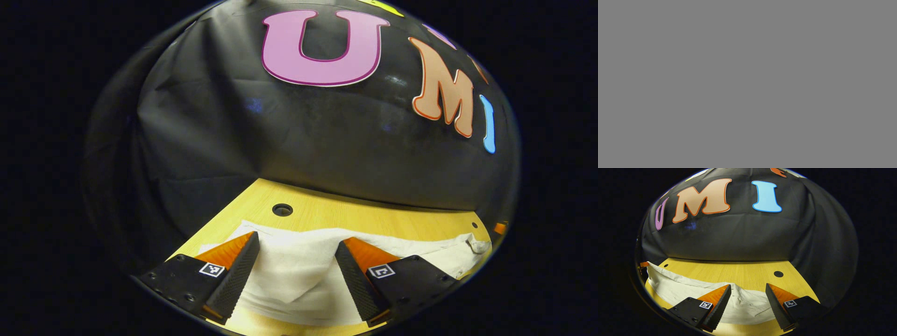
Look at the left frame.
**From where this photo was taken, how far away is point <363, 245>?
[1] 22.4 centimeters
[2] 11.0 centimeters**
[2] 11.0 centimeters

**From the viewpoint of this shot, is point <353, 260> under 7 centimeters away?
[1] Yes
[2] No**
[2] No

**What's the depth to point <373, 275>?
[1] 4.3 centimeters
[2] 6.1 centimeters**
[2] 6.1 centimeters

**distance camera point <216, 262>
[1] 7.7 centimeters
[2] 5.0 centimeters**
[1] 7.7 centimeters

